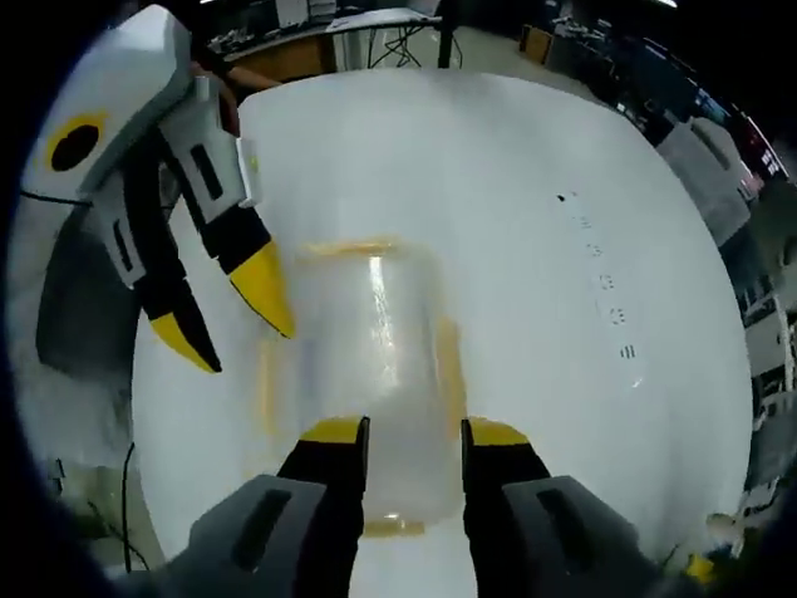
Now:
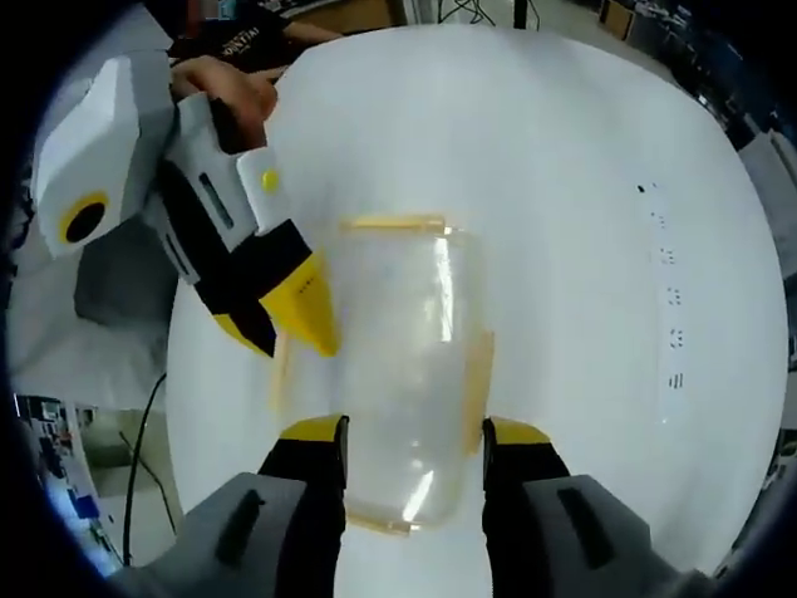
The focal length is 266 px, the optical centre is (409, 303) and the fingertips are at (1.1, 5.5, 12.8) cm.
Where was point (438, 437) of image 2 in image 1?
[422, 443]
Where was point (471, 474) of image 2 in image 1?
[455, 473]
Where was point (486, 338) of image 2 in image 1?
[451, 342]
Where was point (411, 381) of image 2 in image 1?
[388, 391]
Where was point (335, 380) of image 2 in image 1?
[317, 397]
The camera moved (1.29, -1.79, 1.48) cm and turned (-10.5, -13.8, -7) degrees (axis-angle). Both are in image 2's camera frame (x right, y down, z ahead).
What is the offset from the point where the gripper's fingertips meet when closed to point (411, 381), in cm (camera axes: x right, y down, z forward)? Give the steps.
Match in image 1: (388, 391)
Lens distortion: too large to triangulate
Depth by eye: about 19.5 cm
Right of the camera: about 0.1 cm
Down from the camera: about 5.9 cm
From the fingertips = (right, down, depth) - fingertips = (0.1, 5.9, 19.5) - (1.1, 5.5, 12.8) = (-1.0, 0.4, 6.7) cm
Would closing now pinch that exact spot? no
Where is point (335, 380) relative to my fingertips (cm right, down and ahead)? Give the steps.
Match in image 1: (317, 397)
Lens distortion: too large to triangulate
Depth by eye: about 20.5 cm
Right of the camera: about -6.0 cm
Down from the camera: about 6.3 cm
From the fingertips = (right, down, depth) - fingertips = (-6.0, 6.3, 20.5) - (1.1, 5.5, 12.8) = (-7.1, 0.8, 7.7) cm
Would closing now pinch that exact spot? no
